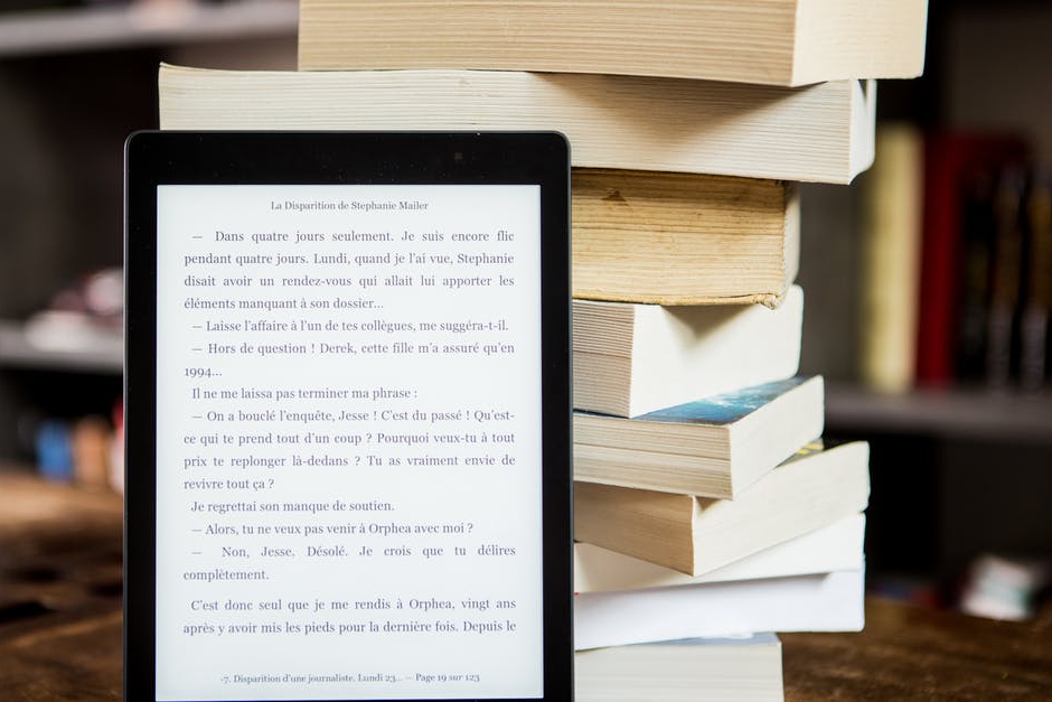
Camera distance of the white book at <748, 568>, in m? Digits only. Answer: 0.717
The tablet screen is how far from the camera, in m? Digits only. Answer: 0.690
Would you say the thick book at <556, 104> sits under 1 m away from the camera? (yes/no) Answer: yes
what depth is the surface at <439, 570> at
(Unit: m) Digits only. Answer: 0.689
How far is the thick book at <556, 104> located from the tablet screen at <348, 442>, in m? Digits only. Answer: 0.134
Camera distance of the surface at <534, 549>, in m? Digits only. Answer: 0.689
